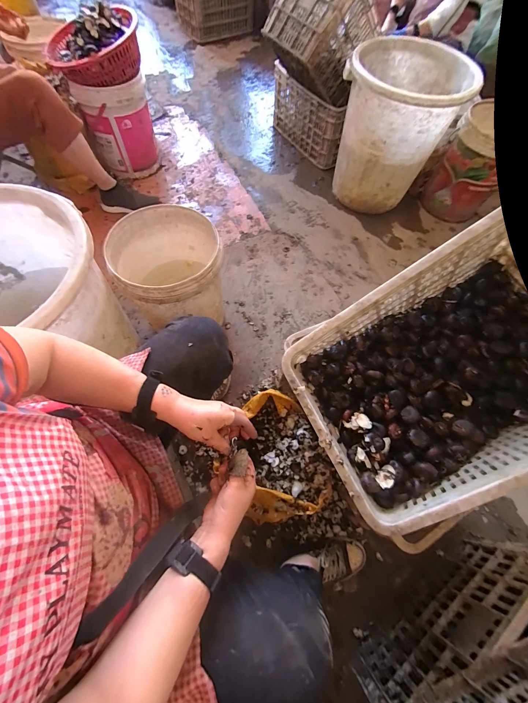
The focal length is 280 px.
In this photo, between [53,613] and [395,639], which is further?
[395,639]

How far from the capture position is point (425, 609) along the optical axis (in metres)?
0.669

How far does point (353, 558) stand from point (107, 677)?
25.51 inches

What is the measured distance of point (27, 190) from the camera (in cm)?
62.2

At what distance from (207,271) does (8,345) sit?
491 millimetres

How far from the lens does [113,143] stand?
1291 millimetres

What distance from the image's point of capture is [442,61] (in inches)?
43.69

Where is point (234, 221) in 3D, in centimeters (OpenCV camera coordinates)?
(-14.1, -62.6, 131.9)

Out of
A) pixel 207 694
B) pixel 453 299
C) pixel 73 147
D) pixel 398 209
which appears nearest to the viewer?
pixel 207 694

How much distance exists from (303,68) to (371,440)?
61.71 inches

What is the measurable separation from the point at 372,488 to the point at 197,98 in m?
2.361

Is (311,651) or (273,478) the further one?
(273,478)

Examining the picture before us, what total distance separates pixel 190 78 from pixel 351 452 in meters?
2.541

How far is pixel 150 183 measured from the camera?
1.423 meters

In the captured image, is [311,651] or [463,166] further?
[463,166]

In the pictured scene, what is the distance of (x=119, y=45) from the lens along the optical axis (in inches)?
39.62

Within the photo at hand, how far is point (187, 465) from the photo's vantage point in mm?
850

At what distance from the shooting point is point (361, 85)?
102.0 centimetres

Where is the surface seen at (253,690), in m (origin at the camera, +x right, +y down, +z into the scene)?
(-0.012, 0.413, 0.334)

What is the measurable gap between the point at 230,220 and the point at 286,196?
0.338 meters

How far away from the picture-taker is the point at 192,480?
2.734ft

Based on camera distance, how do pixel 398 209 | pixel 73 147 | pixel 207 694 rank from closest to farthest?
pixel 207 694
pixel 73 147
pixel 398 209

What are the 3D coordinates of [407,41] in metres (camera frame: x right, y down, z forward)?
(0.598, -1.290, 1.145)
